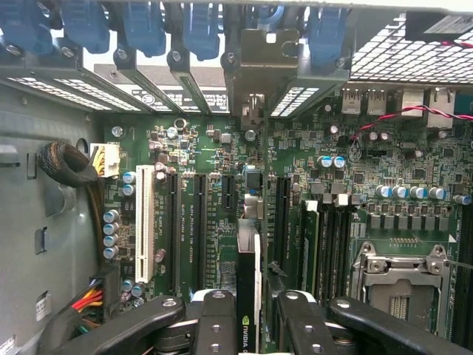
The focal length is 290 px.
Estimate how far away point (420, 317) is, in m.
0.225
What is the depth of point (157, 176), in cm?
21.1
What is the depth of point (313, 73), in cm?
10.9
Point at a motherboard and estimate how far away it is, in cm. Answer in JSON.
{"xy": [355, 210], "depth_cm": 21.4}
